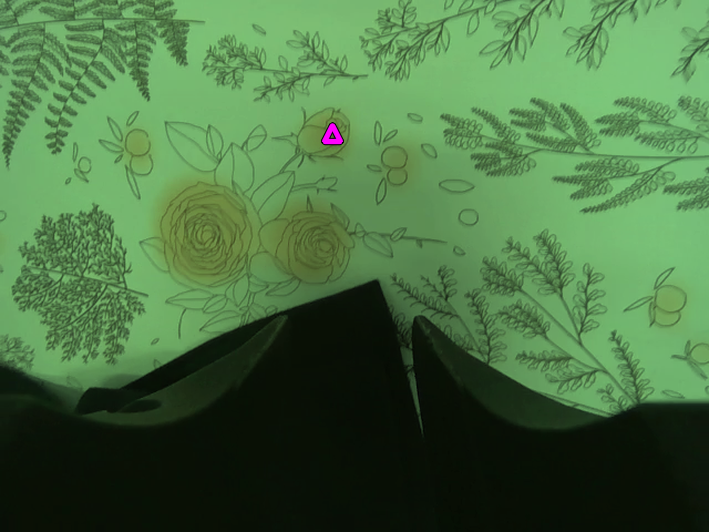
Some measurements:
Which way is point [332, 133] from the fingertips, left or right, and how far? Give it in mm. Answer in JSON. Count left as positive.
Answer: {"left_mm": 7}
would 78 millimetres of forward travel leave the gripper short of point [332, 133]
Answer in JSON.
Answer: {"answer": false}
